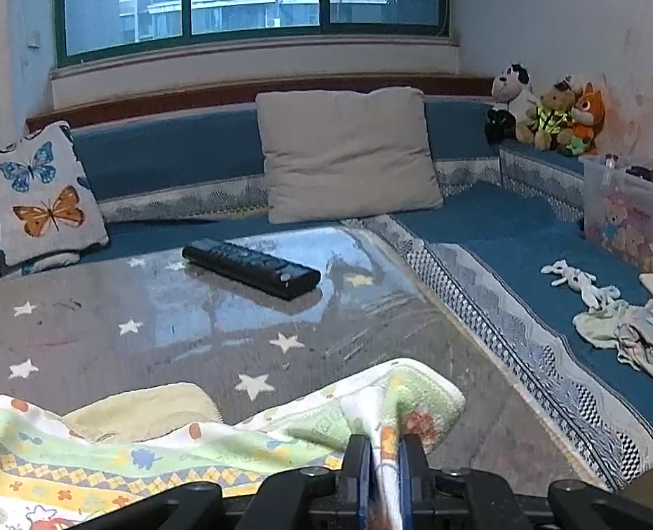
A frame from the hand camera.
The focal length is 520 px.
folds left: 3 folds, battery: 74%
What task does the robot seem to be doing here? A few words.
Handling or folding a cloth

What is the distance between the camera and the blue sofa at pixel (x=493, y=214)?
Roughly 1.63 meters

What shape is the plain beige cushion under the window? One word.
Square

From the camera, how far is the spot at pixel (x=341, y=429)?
Roughly 0.16 meters

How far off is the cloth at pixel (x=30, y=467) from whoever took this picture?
Roughly 0.19 meters

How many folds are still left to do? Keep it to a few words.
3 folds

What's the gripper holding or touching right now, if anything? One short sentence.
It's got the edge of a colourful patterned cloth between its jaws.

